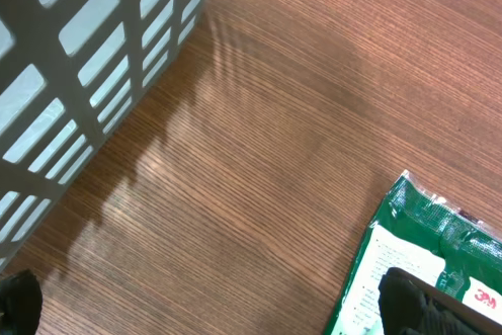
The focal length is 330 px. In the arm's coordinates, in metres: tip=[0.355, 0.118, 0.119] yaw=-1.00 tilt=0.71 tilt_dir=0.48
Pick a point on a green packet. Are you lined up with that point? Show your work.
Green packet: at (424, 238)
Going straight down, the gripper lands at: (195, 269)
Gap right in the picture: about 0.162 m
Gap up in the picture: about 0.022 m
Picture right, in the arm's axes = (cos(yaw), sin(yaw)) = (cos(-1.00), sin(-1.00)) = (0.540, -0.841)
Picture up, in the arm's axes = (-sin(yaw), cos(yaw)) = (0.841, 0.540)
Move = gap right * picture right + gap up * picture up = 0.162 * (0.540, -0.841) + 0.022 * (0.841, 0.540) = (0.106, -0.124) m
Goal = tip + move = (0.355, 0.118) + (0.106, -0.124) = (0.461, -0.006) m
Distance to move = sqrt(0.106^2 + (-0.124)^2) = 0.163 m
Lined up (within 0.02 m)? 0.163 >= 0.02, so no
